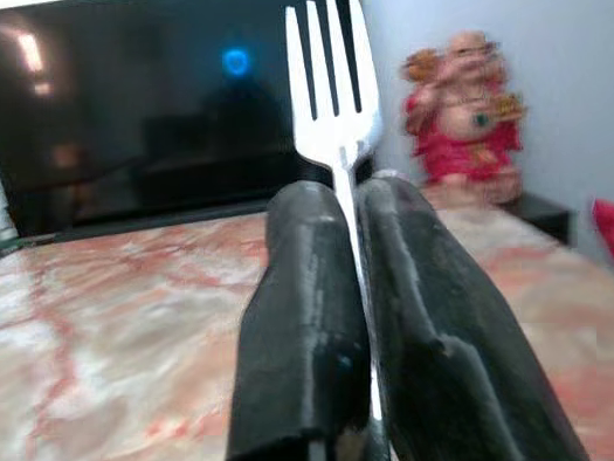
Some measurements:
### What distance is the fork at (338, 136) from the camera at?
11.7 centimetres

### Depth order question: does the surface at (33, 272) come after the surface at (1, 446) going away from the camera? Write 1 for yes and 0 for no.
1

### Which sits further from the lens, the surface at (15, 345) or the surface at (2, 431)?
the surface at (15, 345)

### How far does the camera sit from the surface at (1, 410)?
41.9 centimetres

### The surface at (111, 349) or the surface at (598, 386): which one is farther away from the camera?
the surface at (111, 349)

